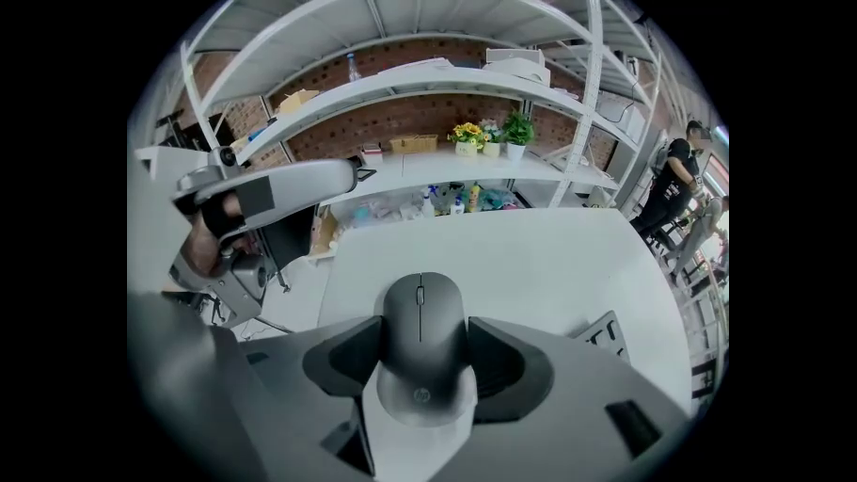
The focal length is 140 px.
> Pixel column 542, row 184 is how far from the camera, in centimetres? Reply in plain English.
By my estimate, pixel column 542, row 184 is 127.8 centimeters from the camera.
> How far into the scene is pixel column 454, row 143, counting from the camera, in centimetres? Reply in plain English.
The distance from the camera to pixel column 454, row 143 comes out to 89.7 centimeters.
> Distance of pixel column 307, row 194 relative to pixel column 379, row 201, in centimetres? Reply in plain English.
Straight-line distance, pixel column 379, row 201 to pixel column 307, row 194: 129.1 centimeters.
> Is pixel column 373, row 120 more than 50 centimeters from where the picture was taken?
yes
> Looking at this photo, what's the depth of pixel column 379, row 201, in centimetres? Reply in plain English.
From the lens, pixel column 379, row 201 is about 125.2 centimeters away.
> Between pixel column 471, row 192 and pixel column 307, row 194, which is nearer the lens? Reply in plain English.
Measured from the camera, the closer of pixel column 307, row 194 and pixel column 471, row 192 is pixel column 307, row 194.
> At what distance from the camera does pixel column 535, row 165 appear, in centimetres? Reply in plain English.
Pixel column 535, row 165 has a depth from the camera of 66.8 centimeters.
